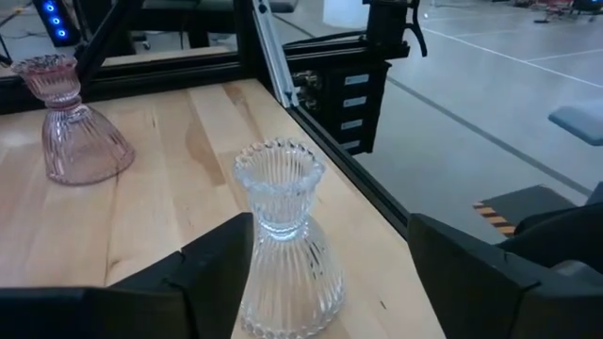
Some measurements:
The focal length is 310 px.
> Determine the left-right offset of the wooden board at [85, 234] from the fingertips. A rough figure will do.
Left 16 cm
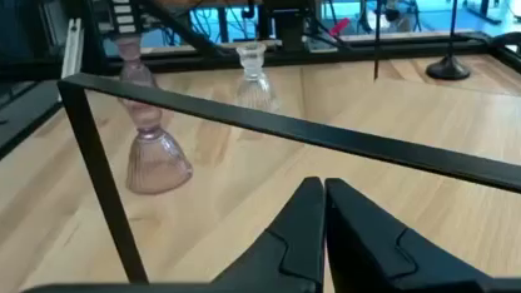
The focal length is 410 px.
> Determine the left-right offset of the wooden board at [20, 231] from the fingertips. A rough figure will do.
Left 26 cm
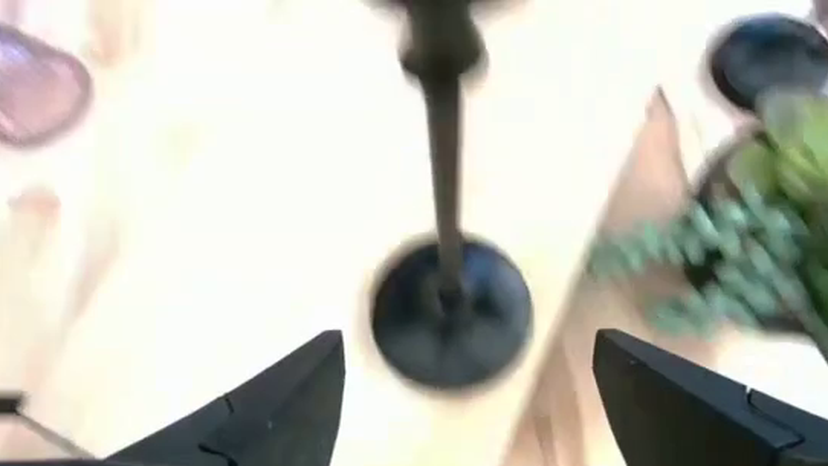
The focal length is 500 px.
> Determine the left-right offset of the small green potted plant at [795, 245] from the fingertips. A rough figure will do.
Right 13 cm
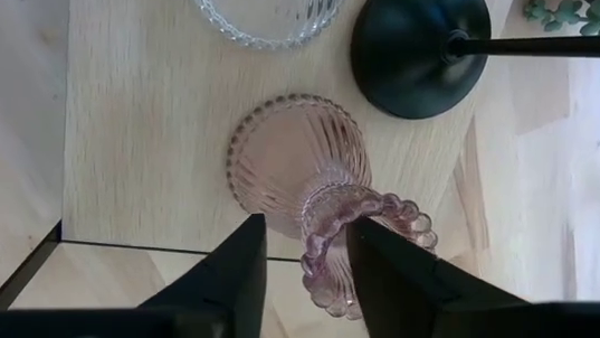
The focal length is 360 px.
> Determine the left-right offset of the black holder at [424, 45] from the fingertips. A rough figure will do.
Right 5 cm
